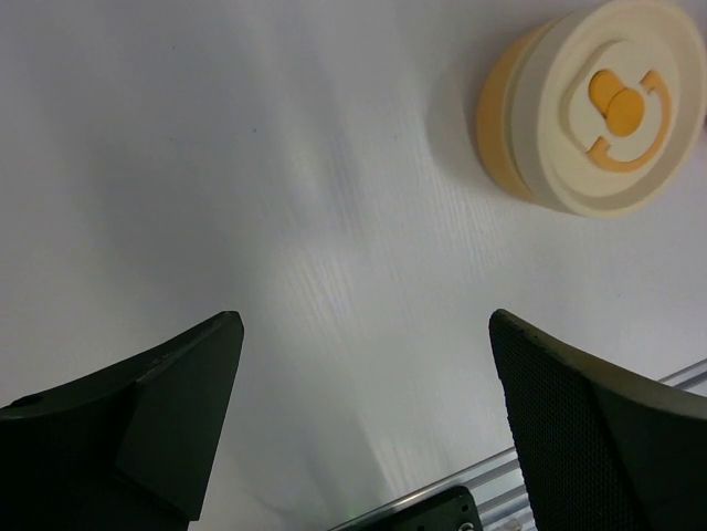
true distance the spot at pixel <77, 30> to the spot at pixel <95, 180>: 7.6 centimeters.
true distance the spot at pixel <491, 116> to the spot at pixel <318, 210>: 11.9 centimeters.
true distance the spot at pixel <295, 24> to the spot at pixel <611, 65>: 17.1 centimeters.
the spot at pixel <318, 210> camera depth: 27.3 centimeters.
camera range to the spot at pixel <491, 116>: 25.6 centimeters.
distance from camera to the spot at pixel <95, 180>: 24.0 centimeters.
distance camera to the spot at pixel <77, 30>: 22.0 centimeters.
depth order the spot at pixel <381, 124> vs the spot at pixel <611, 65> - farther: The spot at pixel <381, 124>.
